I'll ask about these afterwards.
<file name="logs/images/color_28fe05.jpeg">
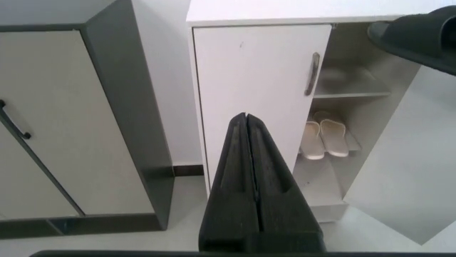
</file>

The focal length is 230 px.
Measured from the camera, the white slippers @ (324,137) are 76 centimetres away.
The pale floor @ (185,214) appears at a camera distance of 97 centimetres.
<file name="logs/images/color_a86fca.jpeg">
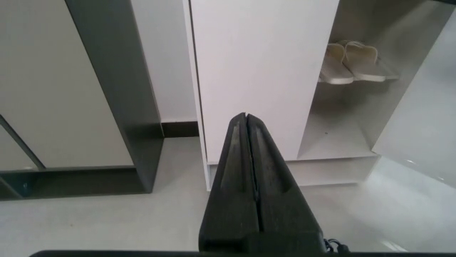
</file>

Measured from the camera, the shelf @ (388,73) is 55 centimetres away.
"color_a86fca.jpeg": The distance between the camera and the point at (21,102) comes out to 50 centimetres.
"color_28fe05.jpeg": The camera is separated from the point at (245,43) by 43 centimetres.
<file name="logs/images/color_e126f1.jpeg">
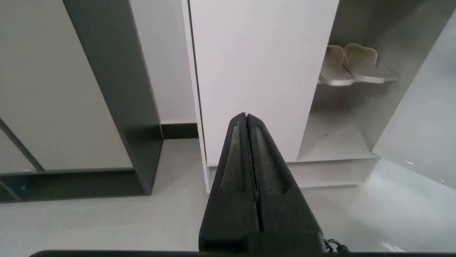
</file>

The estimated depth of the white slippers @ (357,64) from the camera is 58 centimetres.
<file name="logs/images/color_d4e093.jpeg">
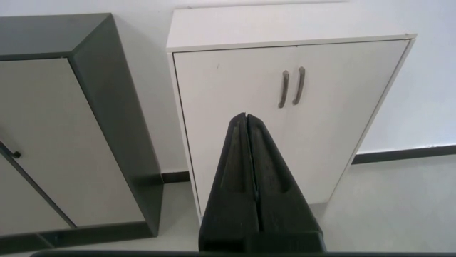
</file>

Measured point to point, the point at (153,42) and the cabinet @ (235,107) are 36 centimetres apart.
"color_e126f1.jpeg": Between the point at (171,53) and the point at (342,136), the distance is 58 centimetres.
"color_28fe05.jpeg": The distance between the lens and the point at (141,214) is 81 centimetres.
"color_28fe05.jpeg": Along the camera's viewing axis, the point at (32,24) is 40 centimetres out.
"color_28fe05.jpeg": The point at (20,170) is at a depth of 64 centimetres.
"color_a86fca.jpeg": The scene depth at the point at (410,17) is 52 centimetres.
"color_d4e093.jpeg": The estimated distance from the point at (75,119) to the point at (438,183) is 148 centimetres.
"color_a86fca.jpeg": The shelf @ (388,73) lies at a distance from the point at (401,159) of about 23 centimetres.
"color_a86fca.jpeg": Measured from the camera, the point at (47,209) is 71 centimetres away.
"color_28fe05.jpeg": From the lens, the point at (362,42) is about 71 centimetres away.
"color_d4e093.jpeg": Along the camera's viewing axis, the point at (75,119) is 52 centimetres out.
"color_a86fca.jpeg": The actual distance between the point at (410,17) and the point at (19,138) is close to 94 centimetres.
